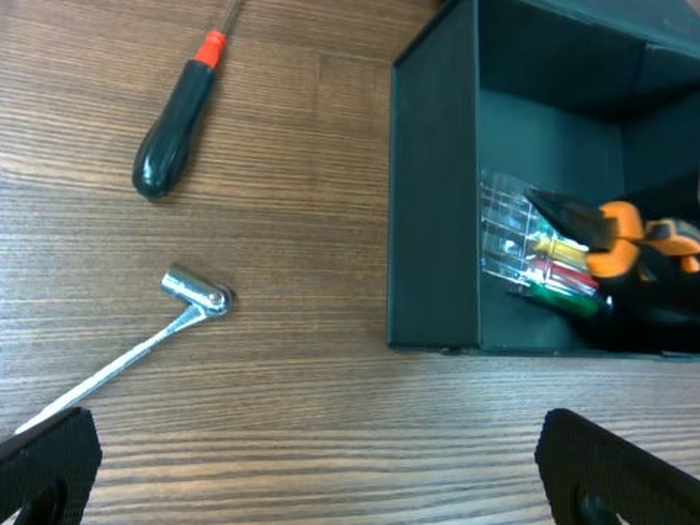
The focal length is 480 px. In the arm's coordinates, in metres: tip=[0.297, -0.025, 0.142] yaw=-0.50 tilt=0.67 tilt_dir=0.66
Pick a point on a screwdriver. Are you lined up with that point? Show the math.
Screwdriver: at (164, 152)
Spot straight below the gripper: (226, 373)
Gap right in the image ≈ -0.036 m
Gap up in the image ≈ 0.106 m
Image right, in the arm's axes = (cos(yaw), sin(yaw)) = (cos(-0.50), sin(-0.50)) = (0.878, -0.479)
Image up, in the arm's axes = (-sin(yaw), cos(yaw)) = (0.479, 0.878)
Move = gap right × image right + gap up × image up = -0.036 × (0.878, -0.479) + 0.106 × (0.479, 0.878) = (0.019, 0.110) m
Target = tip + move = (0.297, -0.025) + (0.019, 0.110) = (0.316, 0.085) m
Length of the move = √(0.019² + 0.110²) = 0.112 m
Lined up (within 0.02 m)? 0.112 ≥ 0.02, so no
